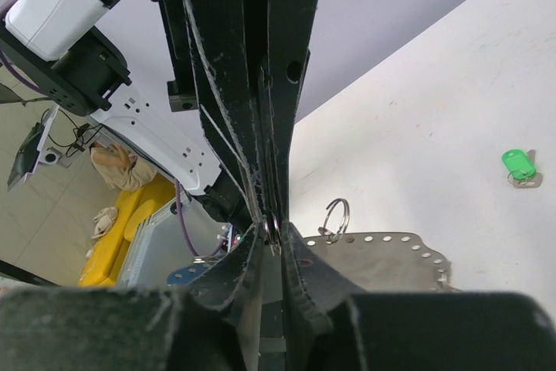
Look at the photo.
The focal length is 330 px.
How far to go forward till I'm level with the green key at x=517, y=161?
179 mm
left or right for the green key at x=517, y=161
Right
